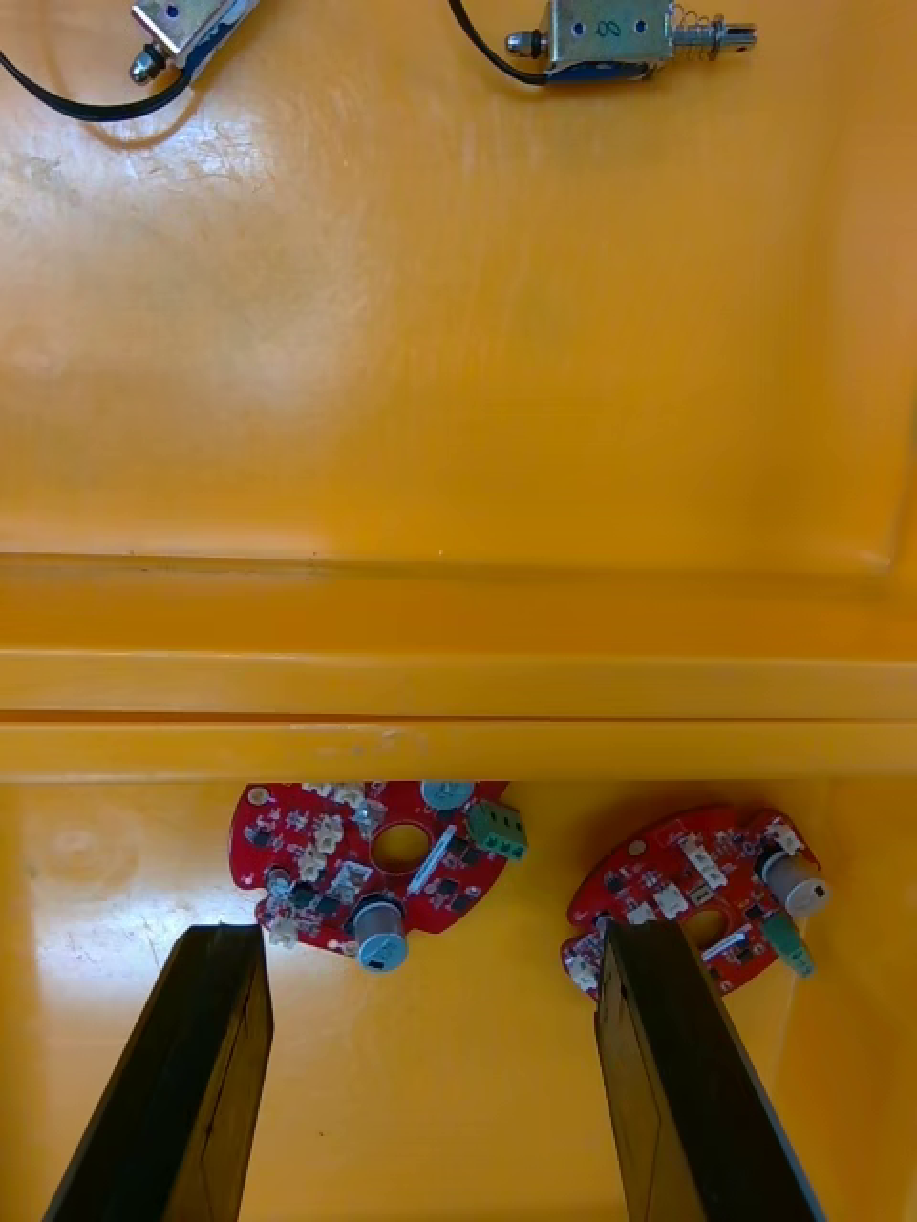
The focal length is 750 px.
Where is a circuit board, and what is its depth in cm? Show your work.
Position in the image: (314, 860)
Edges: (232, 868), (503, 868)
Size in pixels = 503 - 232 = 271 px
Actual size ≈ 8.8 cm
Distance = focal length * actual size / size in pixels = 750 * 8.8 / 271 = 24.4 cm
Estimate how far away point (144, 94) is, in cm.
18.6
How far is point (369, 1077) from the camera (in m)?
0.276
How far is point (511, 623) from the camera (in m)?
0.186
